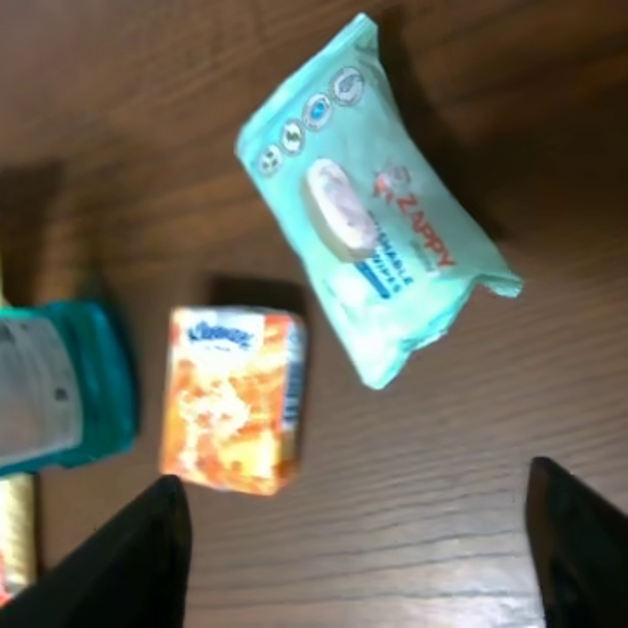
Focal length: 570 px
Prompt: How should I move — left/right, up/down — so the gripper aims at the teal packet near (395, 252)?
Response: right: 1.8cm, then up: 0.6cm

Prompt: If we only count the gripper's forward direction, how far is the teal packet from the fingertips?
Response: 12.1cm

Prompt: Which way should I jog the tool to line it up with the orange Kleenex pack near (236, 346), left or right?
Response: left

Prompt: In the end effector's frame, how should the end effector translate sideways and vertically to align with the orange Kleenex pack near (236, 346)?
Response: left: 4.5cm, then down: 4.0cm

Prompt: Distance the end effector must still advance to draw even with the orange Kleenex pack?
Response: 13.6cm

